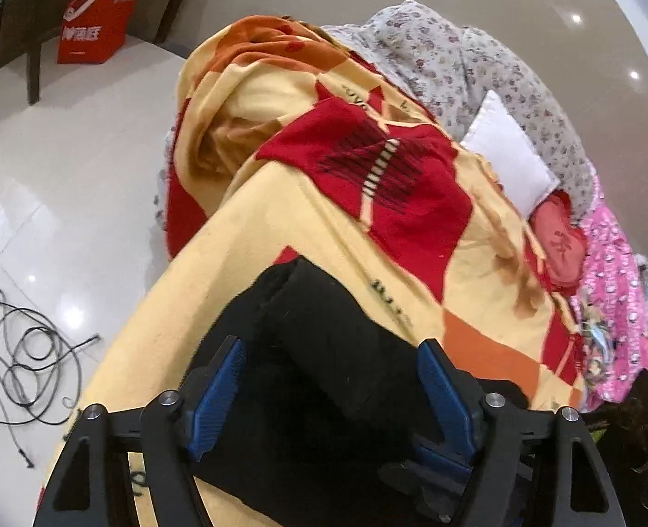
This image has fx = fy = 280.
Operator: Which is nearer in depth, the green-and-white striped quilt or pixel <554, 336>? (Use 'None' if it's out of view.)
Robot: None
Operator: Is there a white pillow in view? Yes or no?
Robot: Yes.
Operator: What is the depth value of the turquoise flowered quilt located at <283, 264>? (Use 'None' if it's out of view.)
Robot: None
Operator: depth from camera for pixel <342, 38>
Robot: 57.6 centimeters.
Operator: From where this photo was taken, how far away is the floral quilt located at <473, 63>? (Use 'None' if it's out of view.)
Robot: 59.0 centimeters.
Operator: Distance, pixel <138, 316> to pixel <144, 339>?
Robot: 1.5 centimeters.
